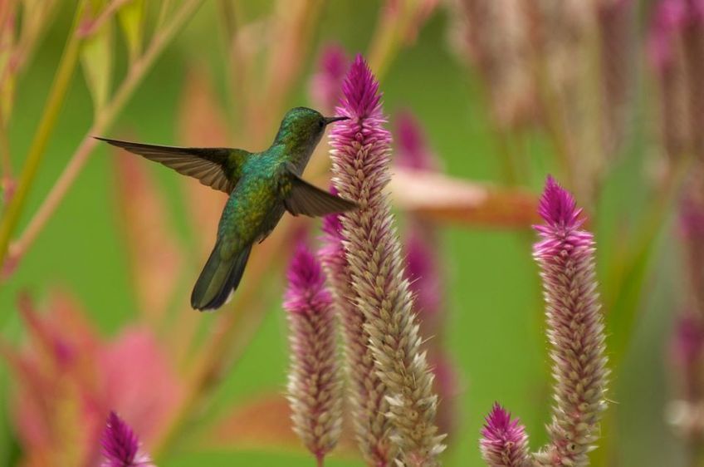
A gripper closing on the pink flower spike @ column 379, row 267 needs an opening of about 21 mm.
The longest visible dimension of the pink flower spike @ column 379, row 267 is 127 mm.
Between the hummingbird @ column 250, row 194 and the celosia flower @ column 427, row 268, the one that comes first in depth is the hummingbird.
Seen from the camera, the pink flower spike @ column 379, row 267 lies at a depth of 511 mm.
